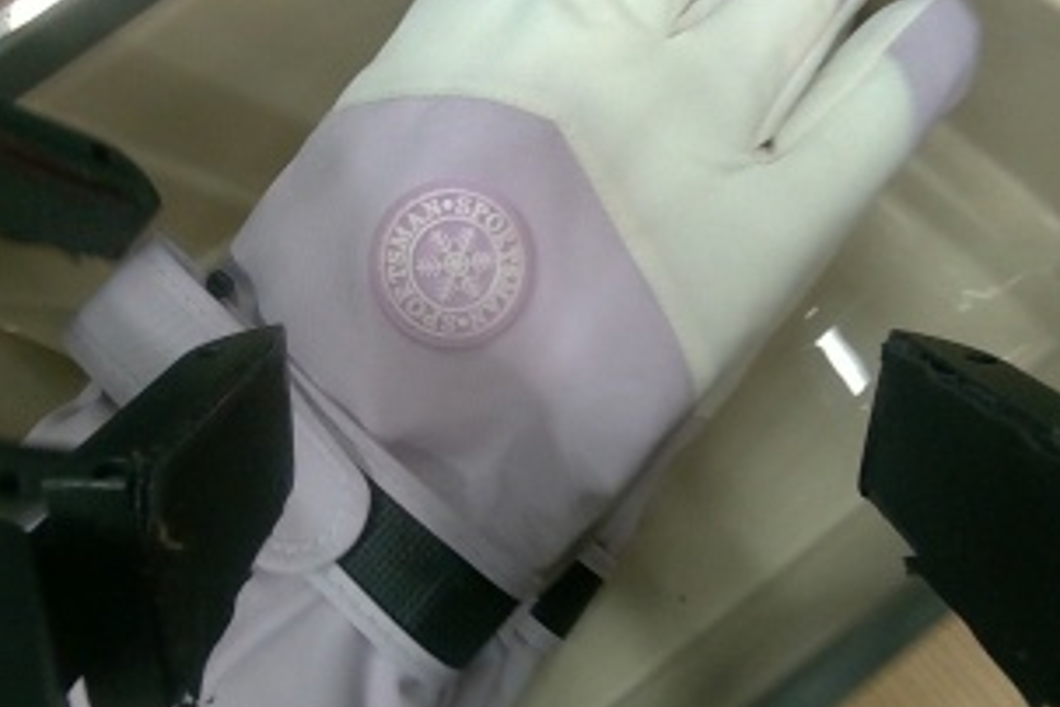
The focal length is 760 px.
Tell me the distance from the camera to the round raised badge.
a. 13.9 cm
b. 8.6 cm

a

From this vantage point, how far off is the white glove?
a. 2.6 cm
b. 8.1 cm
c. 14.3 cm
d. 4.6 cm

c

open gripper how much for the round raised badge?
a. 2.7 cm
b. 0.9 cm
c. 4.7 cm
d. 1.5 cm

a

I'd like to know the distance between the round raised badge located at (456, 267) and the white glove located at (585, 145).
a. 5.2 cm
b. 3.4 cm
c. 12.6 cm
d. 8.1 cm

b

